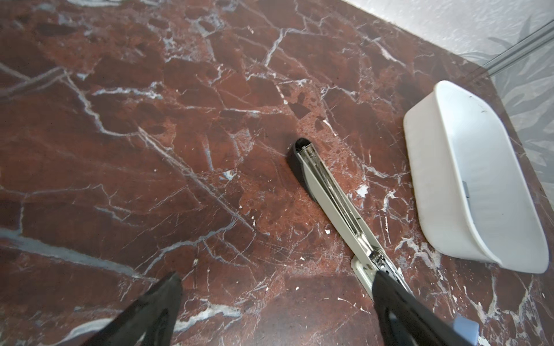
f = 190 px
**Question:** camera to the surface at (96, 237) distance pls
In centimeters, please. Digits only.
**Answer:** 14.8

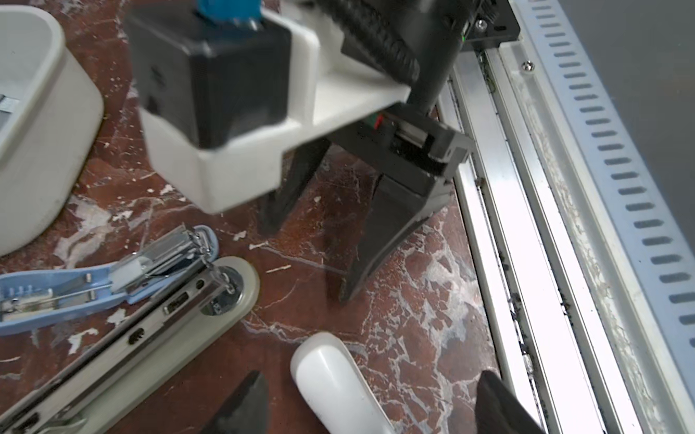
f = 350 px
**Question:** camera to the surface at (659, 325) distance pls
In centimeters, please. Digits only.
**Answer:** 19.0

